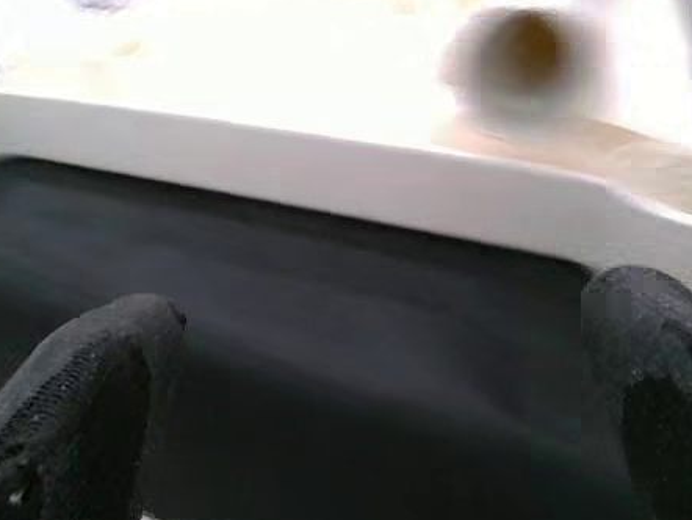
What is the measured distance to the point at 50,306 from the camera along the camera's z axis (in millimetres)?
241

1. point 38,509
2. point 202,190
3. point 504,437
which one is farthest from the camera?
point 202,190

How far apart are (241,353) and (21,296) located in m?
0.100

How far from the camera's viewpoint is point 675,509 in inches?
3.06

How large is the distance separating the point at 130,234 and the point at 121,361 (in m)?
0.196

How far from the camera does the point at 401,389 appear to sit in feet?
0.655

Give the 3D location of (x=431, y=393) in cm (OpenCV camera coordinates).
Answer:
(2.6, 4.1, 19.8)

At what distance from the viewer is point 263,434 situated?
214 millimetres

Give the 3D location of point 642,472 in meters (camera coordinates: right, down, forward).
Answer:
(0.039, 0.028, 0.085)

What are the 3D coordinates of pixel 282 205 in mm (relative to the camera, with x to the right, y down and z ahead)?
(-28, -23, 277)

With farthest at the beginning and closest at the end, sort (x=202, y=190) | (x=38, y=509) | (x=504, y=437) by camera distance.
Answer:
1. (x=202, y=190)
2. (x=504, y=437)
3. (x=38, y=509)

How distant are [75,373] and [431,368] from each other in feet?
0.480

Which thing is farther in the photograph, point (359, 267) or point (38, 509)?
point (359, 267)

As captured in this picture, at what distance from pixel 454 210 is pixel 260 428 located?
4.09 inches

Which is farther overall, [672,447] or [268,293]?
[268,293]

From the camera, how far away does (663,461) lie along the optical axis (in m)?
0.080

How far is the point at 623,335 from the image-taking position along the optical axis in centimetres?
8.8

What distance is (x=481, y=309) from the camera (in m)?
0.225

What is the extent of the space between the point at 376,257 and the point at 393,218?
0.056 feet

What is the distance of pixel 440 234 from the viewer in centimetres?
25.4

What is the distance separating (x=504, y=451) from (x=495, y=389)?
0.021 meters

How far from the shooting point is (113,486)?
75 millimetres

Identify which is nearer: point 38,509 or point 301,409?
point 38,509
